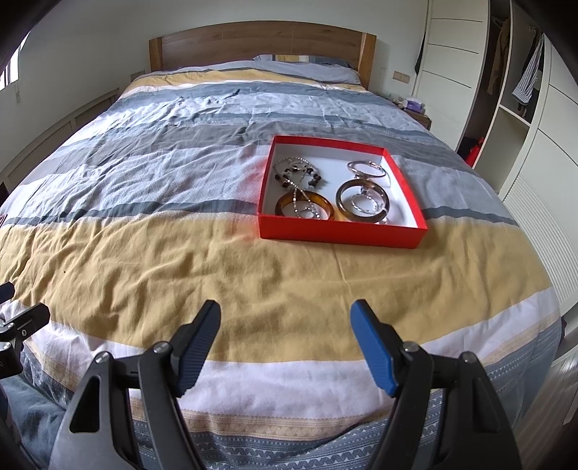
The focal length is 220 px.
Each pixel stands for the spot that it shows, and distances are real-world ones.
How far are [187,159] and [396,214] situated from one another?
0.370 m

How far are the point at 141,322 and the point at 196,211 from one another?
15.8 centimetres

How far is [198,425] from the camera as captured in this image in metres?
0.117

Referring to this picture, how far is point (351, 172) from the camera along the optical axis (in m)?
0.354

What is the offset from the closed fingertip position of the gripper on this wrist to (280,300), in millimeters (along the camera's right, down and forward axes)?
(-6, 17, 74)

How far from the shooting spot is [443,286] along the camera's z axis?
0.713ft

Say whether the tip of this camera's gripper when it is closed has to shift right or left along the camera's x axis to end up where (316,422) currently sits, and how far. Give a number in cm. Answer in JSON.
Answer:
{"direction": "right", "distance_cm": 2.2}

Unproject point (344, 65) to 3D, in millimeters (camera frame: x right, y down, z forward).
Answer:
(444, -1359, 1247)

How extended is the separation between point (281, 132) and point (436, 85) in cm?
172.7

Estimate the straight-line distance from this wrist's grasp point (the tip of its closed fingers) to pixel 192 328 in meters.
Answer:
0.062

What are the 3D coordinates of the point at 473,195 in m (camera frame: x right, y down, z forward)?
(0.427, -0.110, 0.362)

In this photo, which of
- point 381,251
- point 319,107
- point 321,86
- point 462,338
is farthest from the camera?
point 321,86

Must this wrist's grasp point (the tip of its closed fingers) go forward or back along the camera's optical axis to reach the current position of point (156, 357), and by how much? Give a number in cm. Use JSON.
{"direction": "back", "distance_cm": 6.7}

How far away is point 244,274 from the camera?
220mm

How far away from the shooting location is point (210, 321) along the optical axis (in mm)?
94

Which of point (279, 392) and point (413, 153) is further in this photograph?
point (413, 153)

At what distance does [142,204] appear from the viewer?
276mm

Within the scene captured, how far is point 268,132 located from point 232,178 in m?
0.212

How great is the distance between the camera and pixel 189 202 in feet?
0.941

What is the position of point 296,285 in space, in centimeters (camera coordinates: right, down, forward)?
(1.0, 4.1, 21.7)

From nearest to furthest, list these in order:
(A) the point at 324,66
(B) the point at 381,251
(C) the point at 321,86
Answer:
(B) the point at 381,251 < (C) the point at 321,86 < (A) the point at 324,66

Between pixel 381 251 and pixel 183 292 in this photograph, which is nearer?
pixel 183 292

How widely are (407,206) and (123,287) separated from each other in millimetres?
373

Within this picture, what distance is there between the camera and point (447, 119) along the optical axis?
1.129m

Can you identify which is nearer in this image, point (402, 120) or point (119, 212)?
point (119, 212)

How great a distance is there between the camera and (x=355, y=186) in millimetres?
331

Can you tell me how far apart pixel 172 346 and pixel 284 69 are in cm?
161.4
